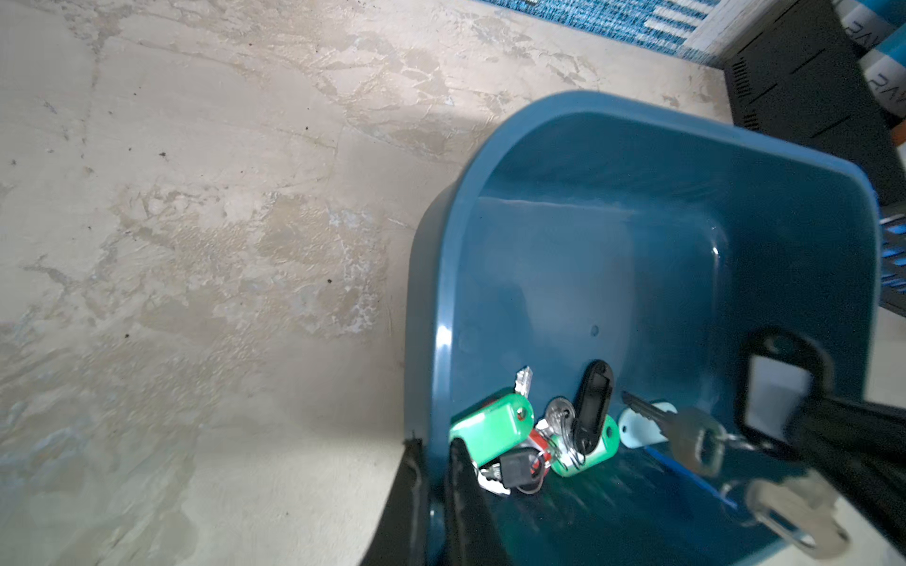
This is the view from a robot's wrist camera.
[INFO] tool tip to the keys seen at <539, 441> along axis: 0.052 metres.
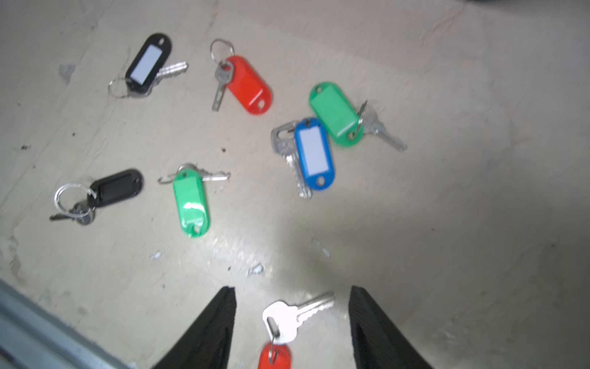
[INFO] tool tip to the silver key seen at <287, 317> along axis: 0.029 metres.
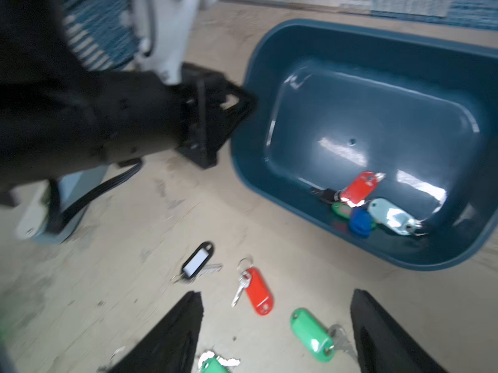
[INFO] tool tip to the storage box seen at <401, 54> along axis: 0.147 metres.
